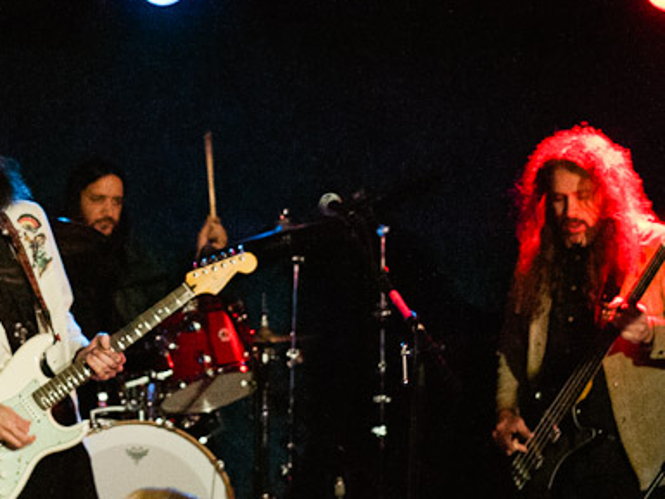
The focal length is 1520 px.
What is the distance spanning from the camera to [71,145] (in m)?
7.72

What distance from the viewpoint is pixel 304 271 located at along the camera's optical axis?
7.95 meters

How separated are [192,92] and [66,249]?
1194 millimetres

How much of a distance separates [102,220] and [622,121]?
2.65m

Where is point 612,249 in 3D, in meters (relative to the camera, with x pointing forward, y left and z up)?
(5.89, -1.06, 0.00)

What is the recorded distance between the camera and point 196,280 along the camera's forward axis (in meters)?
6.22

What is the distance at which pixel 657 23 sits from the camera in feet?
25.4

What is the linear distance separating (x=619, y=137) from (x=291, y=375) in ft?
6.69

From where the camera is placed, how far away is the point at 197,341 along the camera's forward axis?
6534 millimetres

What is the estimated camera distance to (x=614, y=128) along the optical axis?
25.4ft

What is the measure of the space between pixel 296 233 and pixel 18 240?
1.67m

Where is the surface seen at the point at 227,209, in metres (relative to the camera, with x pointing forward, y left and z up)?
(7.90, 0.55, 0.21)

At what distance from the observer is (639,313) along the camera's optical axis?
5.49 m

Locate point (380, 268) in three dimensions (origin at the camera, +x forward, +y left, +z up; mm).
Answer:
(6795, -213, -84)

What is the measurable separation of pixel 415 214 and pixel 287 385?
110cm

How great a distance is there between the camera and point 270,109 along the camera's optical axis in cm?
791

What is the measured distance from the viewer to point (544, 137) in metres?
7.82
